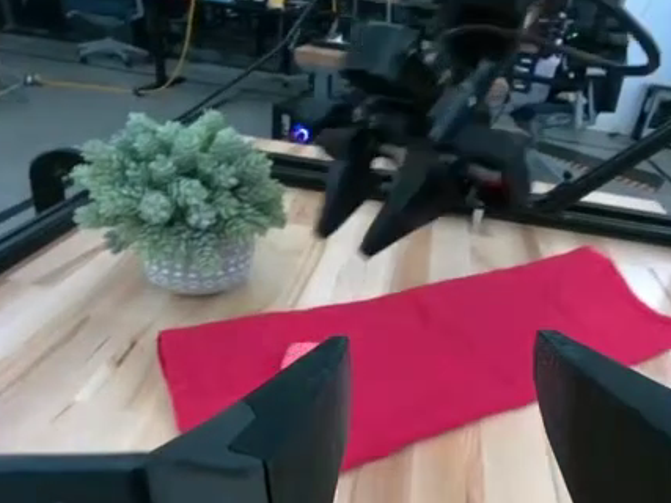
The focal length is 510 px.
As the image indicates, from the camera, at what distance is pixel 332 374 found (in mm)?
84

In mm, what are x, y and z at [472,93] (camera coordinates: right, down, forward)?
(92, -106, 336)

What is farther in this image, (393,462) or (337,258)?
(337,258)

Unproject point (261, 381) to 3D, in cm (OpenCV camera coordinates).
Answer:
(-5.0, 9.1, 36.1)

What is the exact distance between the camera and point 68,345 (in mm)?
386

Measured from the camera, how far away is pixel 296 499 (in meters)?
0.067

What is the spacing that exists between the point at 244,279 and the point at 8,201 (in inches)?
92.24

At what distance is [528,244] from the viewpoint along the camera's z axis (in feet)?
1.940

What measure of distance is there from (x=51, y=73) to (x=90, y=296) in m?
4.489

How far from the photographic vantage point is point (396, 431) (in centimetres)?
32.4

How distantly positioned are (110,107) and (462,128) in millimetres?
3871

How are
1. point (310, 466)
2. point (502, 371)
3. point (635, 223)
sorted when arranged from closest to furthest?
point (310, 466) → point (502, 371) → point (635, 223)

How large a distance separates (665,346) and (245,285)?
0.383 metres

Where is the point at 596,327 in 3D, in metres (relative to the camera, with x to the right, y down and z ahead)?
(0.237, 0.069, 0.436)

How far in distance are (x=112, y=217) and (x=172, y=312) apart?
0.288 ft

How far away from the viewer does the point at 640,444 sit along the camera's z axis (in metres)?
0.062

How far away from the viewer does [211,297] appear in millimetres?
450

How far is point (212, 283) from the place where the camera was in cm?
43.3

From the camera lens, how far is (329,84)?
1910 mm

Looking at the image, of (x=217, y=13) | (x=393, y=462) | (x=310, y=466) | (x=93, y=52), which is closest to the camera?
(x=310, y=466)

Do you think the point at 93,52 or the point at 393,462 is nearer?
the point at 393,462

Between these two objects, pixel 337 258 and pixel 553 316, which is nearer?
pixel 553 316
